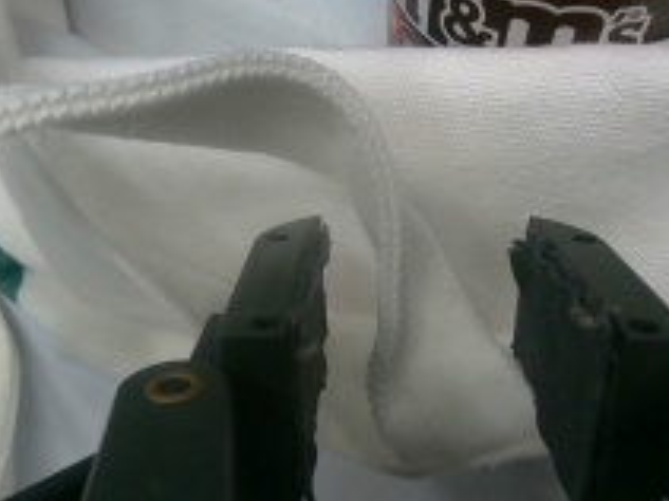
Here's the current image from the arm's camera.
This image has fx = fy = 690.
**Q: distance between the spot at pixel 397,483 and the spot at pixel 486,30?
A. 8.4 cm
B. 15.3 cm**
A

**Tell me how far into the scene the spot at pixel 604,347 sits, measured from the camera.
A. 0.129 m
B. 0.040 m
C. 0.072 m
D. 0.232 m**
C

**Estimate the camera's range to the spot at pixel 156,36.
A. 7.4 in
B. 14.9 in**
A

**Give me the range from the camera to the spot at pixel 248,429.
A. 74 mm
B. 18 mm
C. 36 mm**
A

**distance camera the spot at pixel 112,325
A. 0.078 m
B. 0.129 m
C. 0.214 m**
B

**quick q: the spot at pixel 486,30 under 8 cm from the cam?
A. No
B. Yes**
A

